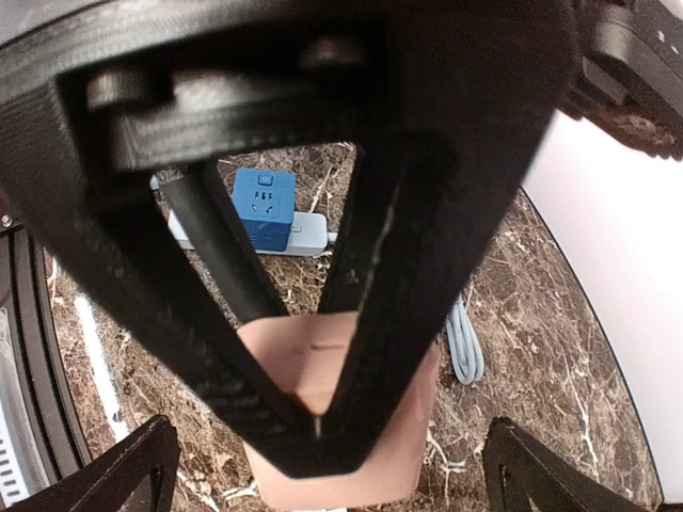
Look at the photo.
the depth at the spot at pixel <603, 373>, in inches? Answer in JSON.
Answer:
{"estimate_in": 17.9}
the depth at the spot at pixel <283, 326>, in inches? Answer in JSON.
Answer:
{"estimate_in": 3.1}
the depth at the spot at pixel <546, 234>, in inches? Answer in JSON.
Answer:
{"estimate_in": 21.4}
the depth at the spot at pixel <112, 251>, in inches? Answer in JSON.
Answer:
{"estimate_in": 1.3}
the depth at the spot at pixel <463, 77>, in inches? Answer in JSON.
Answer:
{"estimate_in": 1.1}
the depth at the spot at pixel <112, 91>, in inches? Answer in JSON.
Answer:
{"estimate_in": 1.0}
